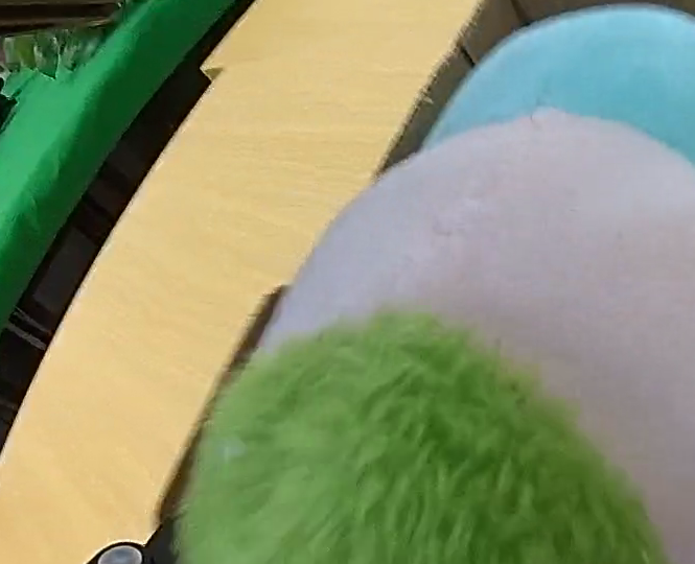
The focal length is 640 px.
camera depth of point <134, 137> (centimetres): 90
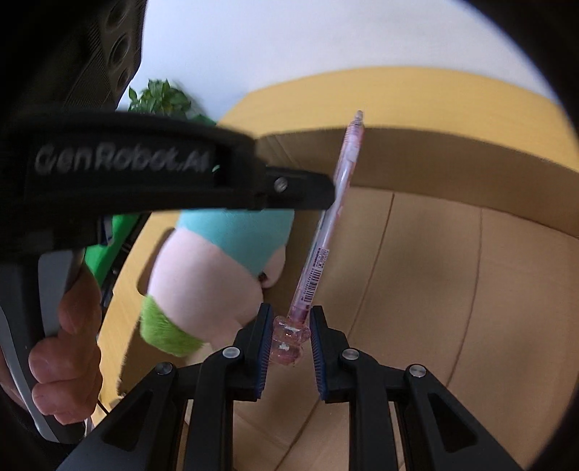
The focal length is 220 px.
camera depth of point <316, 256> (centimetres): 12
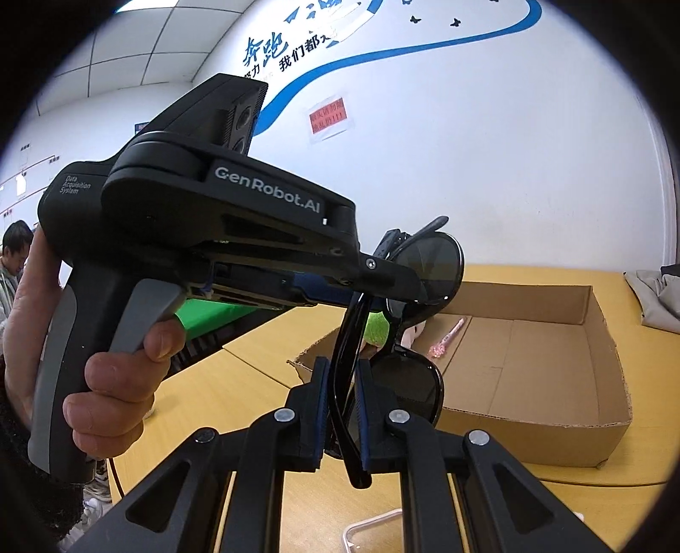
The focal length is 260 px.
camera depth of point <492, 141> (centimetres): 62
